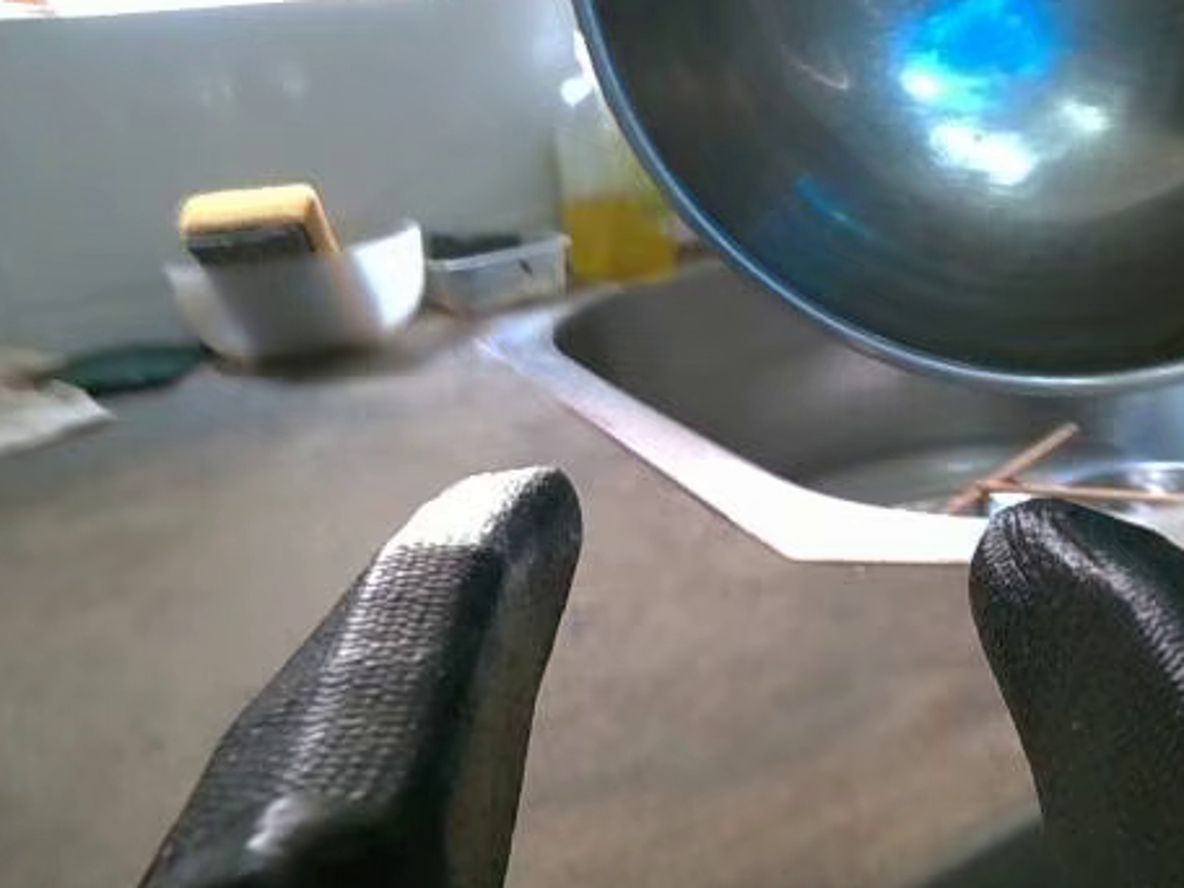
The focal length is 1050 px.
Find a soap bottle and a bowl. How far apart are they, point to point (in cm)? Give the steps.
Soap bottle: pixel (621, 224), depth ≈ 66.3 cm
Bowl: pixel (315, 302), depth ≈ 53.5 cm
Offset in the image plane ≈ 15.8 cm
Depth offset = 66.3 - 53.5 = 12.8 cm
Total distance = √(offset in the image plane² + depth offset²) = √(15.8² + 12.8²) = 20.3 cm
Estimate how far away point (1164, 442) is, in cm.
71.4
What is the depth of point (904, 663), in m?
0.23
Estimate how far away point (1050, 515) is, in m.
0.10
